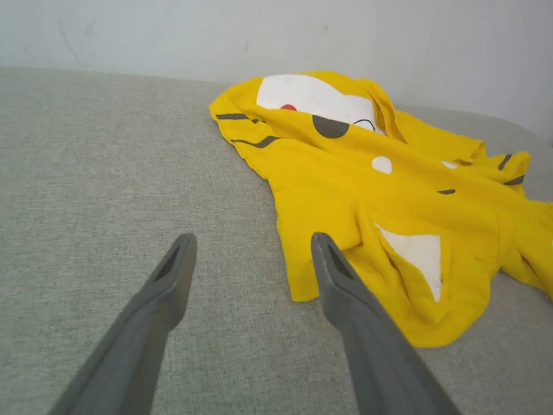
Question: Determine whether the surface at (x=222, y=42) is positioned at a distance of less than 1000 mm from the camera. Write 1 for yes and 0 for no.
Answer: 1

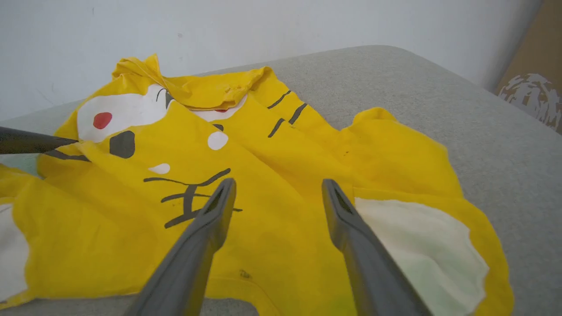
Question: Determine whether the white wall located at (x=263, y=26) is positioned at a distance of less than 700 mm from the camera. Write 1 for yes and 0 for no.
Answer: 1

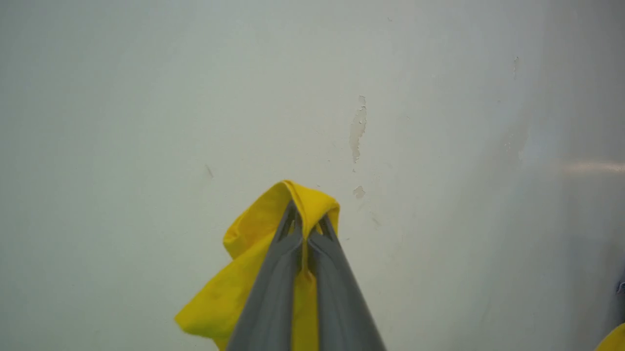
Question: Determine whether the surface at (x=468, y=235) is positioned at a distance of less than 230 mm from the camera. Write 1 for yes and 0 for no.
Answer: 0

